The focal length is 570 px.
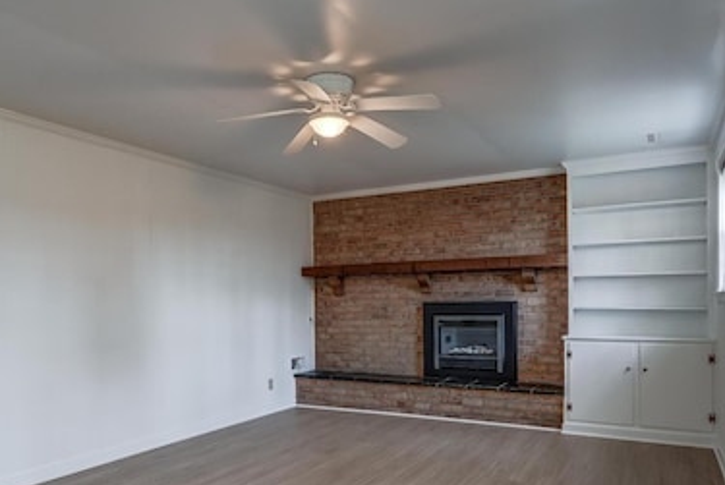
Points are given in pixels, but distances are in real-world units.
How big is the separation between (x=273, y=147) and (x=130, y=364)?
2165 millimetres

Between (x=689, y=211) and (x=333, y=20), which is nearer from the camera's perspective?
(x=333, y=20)

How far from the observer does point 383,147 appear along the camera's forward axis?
16.1ft

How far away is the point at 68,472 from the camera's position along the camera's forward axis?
12.7 ft

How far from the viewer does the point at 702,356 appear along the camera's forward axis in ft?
15.8

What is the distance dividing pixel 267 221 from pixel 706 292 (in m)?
4.32

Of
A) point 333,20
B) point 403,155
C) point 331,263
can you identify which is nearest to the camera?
point 333,20

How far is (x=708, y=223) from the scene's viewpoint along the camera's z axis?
512 centimetres

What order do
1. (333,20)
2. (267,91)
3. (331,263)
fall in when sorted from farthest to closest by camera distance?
(331,263), (267,91), (333,20)

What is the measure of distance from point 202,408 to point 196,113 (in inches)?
111

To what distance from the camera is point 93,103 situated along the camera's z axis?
370 centimetres

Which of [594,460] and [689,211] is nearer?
[594,460]

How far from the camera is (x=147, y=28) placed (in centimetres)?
271

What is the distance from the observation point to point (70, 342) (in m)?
4.04

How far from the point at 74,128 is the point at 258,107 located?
1.52 metres

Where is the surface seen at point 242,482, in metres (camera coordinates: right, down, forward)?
(-0.84, 1.67, 3.72)

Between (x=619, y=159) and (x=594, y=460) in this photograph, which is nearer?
(x=594, y=460)

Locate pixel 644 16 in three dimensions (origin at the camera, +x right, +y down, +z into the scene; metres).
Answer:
(1.27, -1.01, 2.81)

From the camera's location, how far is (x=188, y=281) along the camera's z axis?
5178 mm

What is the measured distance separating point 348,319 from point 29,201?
152 inches

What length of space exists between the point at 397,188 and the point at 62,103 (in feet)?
12.4

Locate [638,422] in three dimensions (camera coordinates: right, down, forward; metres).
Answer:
(2.38, 1.58, 4.93)

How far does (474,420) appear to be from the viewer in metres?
5.60
